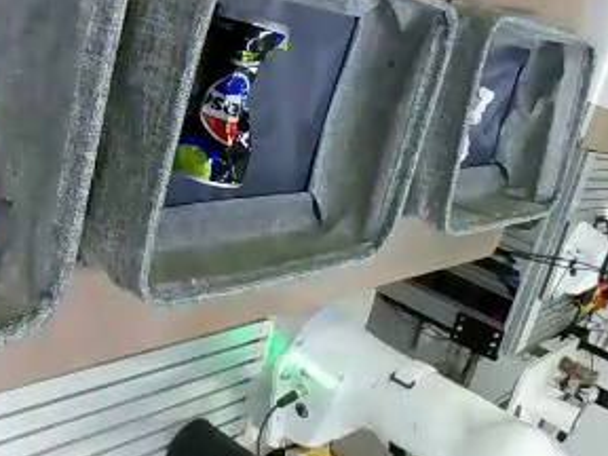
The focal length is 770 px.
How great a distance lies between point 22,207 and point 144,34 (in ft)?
0.373

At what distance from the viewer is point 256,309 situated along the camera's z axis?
0.681 meters

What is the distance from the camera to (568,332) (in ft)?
7.691

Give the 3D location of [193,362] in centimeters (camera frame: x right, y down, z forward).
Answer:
(-13.0, 15.4, 87.6)

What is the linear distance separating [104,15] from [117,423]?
57.5cm

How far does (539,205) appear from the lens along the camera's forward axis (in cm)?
91.3

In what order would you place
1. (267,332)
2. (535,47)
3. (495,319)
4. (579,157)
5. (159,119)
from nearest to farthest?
(159,119) → (535,47) → (267,332) → (579,157) → (495,319)

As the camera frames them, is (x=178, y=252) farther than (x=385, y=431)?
No

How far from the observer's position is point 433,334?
2.339 m

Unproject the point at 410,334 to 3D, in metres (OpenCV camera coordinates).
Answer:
(0.343, 0.344, 2.444)

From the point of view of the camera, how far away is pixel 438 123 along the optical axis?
0.705 meters

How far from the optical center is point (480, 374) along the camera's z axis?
220.4 centimetres

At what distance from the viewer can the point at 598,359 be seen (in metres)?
2.381

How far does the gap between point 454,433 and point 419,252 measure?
0.224 meters

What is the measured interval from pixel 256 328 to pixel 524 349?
1.329 metres

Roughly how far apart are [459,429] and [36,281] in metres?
0.636

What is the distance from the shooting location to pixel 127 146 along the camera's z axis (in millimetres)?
425

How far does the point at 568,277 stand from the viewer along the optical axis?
1.991 metres

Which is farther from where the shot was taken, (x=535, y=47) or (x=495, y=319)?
(x=495, y=319)

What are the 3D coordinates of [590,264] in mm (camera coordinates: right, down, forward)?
(763, 92, 1951)

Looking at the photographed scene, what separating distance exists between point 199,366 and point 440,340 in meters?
1.538

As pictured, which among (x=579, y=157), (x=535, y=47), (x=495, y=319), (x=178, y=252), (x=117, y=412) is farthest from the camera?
(x=495, y=319)

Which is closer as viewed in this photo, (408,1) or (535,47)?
(408,1)
